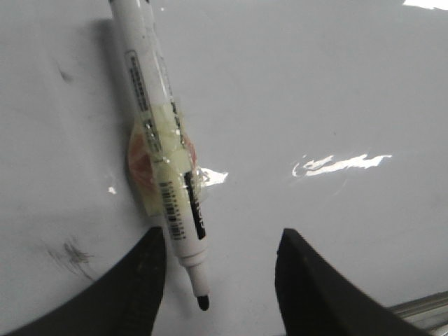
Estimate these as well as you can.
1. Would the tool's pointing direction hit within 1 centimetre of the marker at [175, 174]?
No
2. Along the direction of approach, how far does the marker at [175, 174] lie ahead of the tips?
Approx. 0.032 metres
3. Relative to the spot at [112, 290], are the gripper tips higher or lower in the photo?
Higher
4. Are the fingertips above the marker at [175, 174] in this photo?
No
